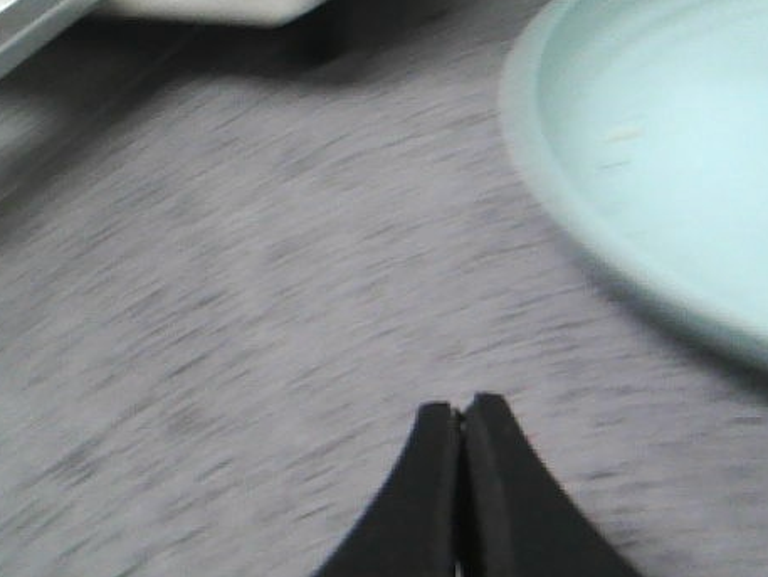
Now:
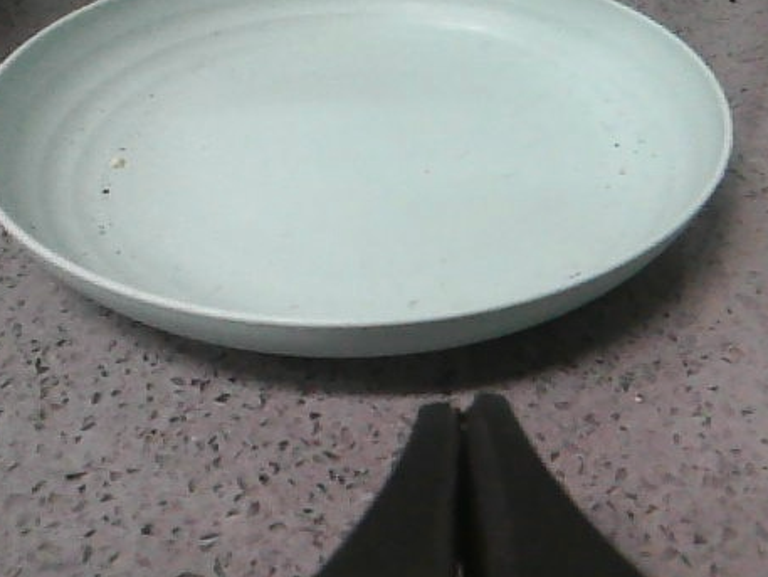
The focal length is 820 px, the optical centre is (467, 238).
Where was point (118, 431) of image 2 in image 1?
[636, 436]
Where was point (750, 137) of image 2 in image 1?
out of view
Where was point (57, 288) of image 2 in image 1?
[569, 263]
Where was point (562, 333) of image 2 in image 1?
out of view
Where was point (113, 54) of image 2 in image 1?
[623, 16]
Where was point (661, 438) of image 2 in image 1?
out of view
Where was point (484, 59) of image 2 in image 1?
out of view
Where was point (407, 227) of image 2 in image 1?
out of view
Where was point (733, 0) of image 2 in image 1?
out of view
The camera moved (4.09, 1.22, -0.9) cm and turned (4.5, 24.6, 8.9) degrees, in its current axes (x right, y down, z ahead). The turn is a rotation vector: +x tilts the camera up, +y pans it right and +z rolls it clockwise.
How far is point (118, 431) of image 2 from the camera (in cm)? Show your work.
In image 1: (636, 436)
Lens distortion: small
Corrected for the turn = (636, 436) rotated by (-4.5, -24.6, -8.9) degrees = (314, 504)
Disparity in x = 314 − 118 = 196 px
Pixels from centre = 314 − 467 = -153 px
Depth = (focal length × move right − pixels from centre × move ahead) ÷ disparity = (820 × 4.09 − (-153) × (-0.9)) ÷ 196 = (3353.8 − 137.7) ÷ 196 = 3216.1 ÷ 196 = 16.4 cm
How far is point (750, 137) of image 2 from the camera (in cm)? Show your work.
In image 1: out of view, so can't triangulate
Depth by eye ≈ 27.2 cm
